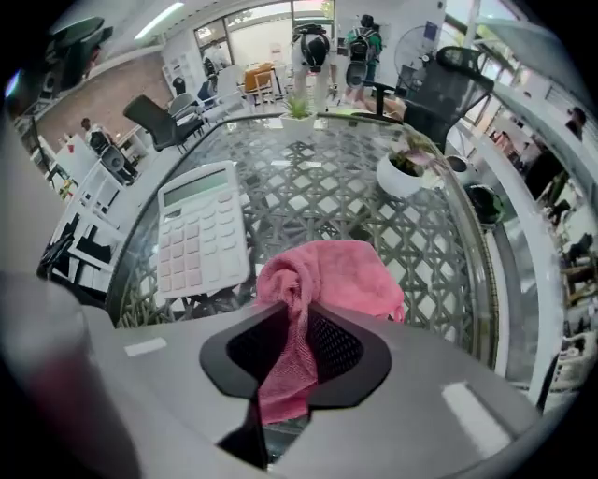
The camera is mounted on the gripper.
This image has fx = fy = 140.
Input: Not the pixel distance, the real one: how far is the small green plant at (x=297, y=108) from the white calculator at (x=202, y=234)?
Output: About 25.0 cm
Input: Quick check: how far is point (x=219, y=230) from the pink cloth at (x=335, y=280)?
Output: About 12.5 cm
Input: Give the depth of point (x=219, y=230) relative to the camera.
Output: About 13.4 cm
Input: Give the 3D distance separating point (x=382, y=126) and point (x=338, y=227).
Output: About 34.5 cm
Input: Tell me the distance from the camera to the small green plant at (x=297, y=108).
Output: About 19.8 cm
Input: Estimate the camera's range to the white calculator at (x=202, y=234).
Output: About 13.3 cm
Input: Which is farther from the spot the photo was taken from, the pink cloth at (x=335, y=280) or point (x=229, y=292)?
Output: Point (x=229, y=292)
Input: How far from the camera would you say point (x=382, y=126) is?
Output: About 28.5 cm
